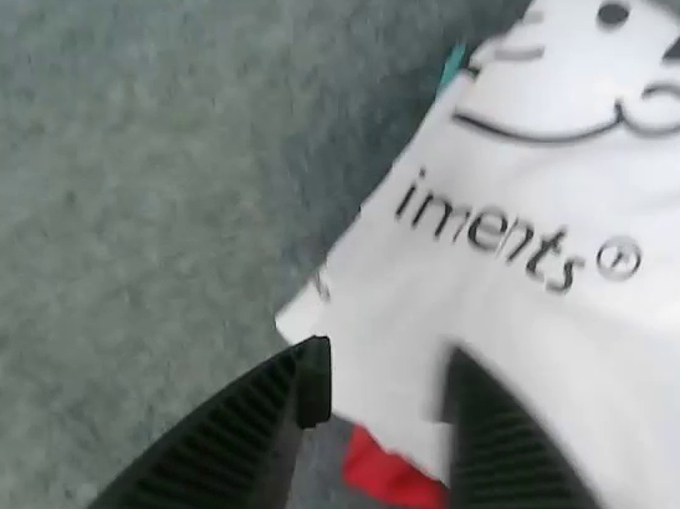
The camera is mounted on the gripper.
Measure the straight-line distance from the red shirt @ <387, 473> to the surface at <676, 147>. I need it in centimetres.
My estimate is 15.6 centimetres.

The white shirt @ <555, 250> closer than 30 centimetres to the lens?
yes

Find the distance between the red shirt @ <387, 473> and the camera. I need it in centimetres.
It's roughly 21.5 centimetres from the lens.

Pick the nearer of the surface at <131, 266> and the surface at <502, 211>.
The surface at <502, 211>, by the look of it.

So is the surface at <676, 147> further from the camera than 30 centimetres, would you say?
no

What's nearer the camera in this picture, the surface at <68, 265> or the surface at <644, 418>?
The surface at <644, 418> sits closer.

